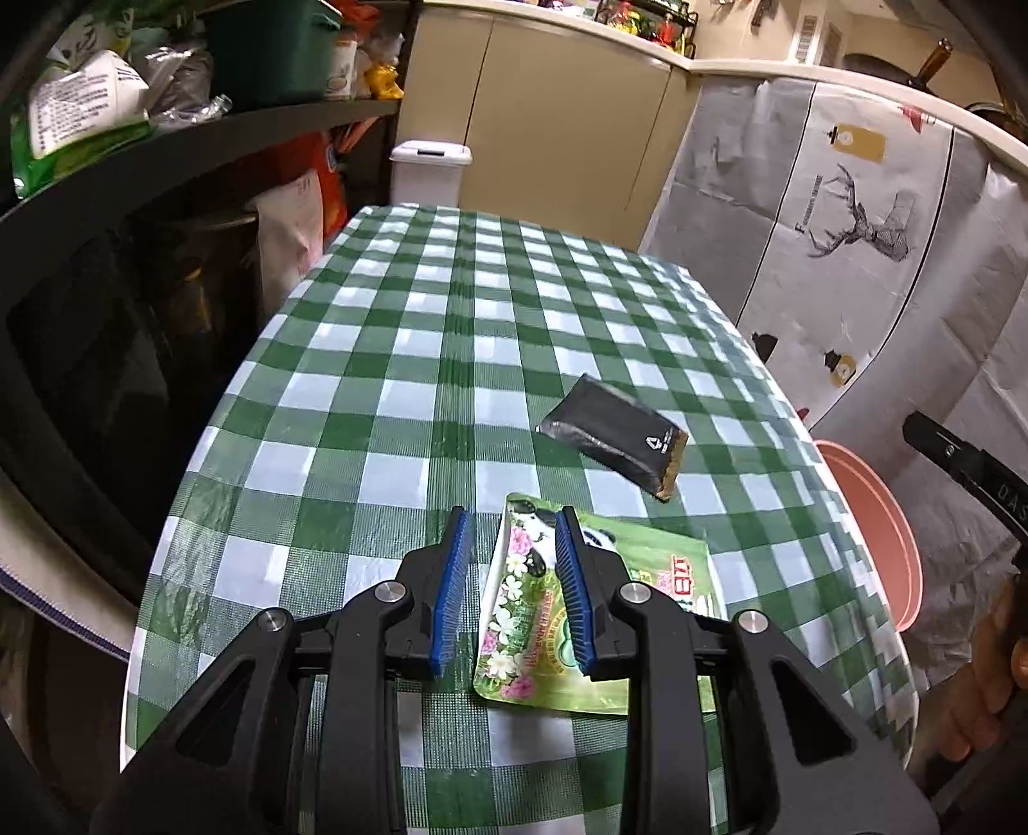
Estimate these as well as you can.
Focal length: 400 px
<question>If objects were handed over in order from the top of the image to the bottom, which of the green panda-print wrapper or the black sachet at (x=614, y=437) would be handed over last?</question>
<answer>The green panda-print wrapper.</answer>
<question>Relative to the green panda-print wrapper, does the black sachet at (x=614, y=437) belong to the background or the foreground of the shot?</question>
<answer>The background.</answer>
